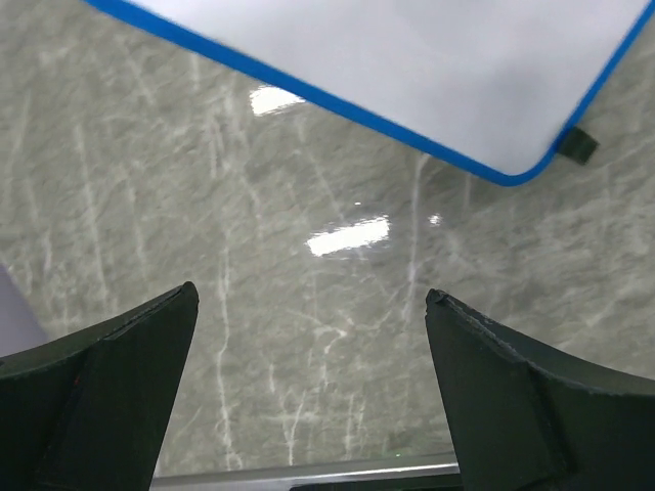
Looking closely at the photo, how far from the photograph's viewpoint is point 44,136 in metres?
0.279

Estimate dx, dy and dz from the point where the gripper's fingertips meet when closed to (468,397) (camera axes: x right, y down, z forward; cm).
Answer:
(4.3, 2.2, -4.4)

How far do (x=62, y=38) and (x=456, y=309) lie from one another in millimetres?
289

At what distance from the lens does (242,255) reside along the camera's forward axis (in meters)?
0.282

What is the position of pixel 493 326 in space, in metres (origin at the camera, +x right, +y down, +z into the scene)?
(0.044, 0.020, 0.103)

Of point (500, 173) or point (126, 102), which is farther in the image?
point (126, 102)

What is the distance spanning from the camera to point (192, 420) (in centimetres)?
35.0

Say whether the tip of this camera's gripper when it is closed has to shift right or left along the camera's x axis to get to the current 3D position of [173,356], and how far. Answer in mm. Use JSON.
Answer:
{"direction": "left", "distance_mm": 43}

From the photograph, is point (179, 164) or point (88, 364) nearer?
point (88, 364)

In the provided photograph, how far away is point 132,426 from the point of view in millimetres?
102

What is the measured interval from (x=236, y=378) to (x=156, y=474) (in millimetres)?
162

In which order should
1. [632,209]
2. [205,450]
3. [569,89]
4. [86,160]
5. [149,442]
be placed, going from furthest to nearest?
[205,450] > [86,160] > [632,209] > [569,89] > [149,442]

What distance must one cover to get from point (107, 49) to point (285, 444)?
1.056 ft

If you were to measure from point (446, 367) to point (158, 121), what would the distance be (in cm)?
23.3

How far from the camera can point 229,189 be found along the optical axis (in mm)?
266

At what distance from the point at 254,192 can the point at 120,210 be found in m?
0.105

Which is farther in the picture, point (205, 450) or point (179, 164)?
point (205, 450)

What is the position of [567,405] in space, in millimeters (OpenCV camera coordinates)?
(37, 24, 61)

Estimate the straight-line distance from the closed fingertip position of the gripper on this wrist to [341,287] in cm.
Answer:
12.8

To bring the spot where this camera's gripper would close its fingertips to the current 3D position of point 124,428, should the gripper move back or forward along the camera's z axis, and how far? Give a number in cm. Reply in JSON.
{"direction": "back", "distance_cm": 5.1}

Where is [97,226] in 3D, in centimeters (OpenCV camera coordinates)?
(-17.1, -1.6, 29.7)

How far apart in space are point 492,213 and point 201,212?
190 mm

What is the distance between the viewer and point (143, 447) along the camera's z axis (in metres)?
0.108

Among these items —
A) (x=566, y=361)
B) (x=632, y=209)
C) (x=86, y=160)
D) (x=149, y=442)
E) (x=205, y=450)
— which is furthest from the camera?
(x=205, y=450)

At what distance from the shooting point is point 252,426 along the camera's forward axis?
0.338m

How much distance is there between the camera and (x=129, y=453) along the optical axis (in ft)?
0.330

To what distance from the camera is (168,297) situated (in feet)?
0.424
